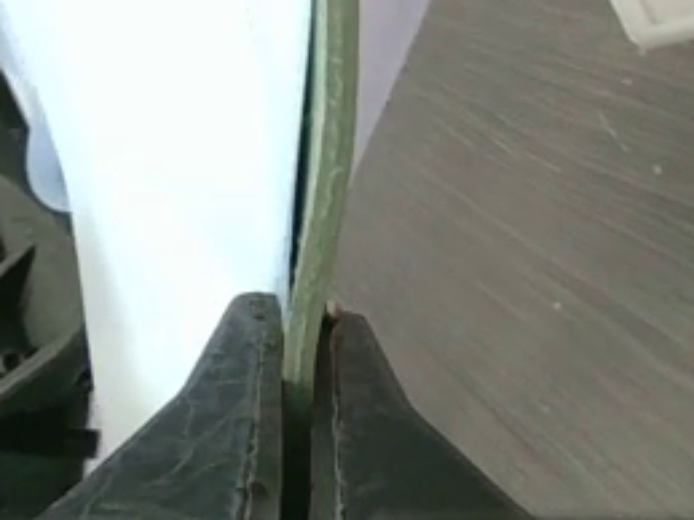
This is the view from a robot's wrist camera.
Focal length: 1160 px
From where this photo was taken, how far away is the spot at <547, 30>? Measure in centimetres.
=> 57.8 centimetres
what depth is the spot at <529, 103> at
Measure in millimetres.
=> 573 millimetres
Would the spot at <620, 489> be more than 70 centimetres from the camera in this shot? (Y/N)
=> N
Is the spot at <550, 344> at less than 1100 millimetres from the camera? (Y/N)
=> Y
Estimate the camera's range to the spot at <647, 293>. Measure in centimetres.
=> 44.8 centimetres
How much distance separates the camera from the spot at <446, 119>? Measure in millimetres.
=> 649 millimetres
